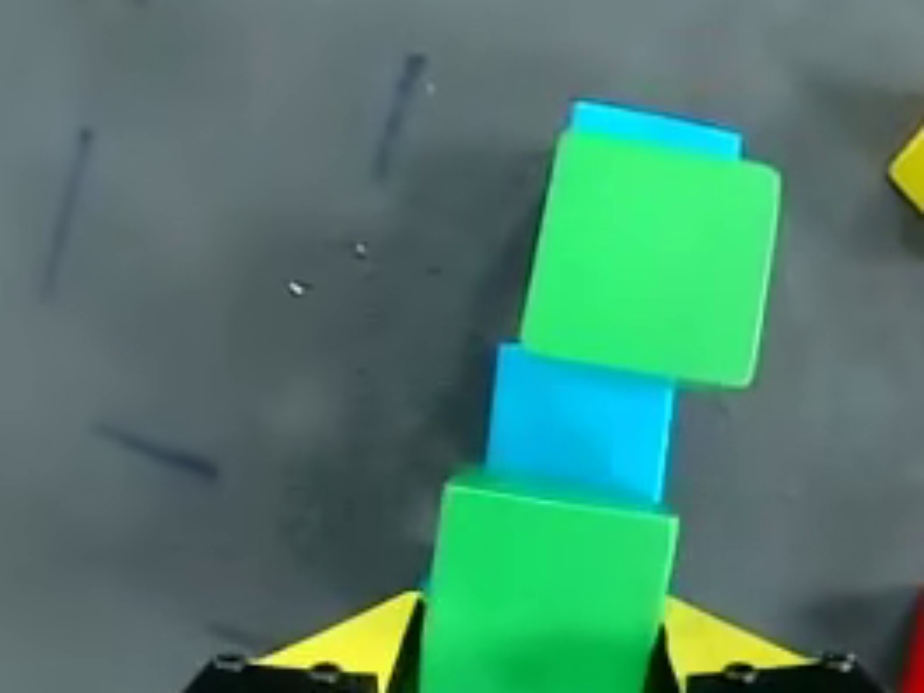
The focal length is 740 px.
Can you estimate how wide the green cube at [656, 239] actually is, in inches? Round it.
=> 1in
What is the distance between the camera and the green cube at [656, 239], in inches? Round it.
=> 4in
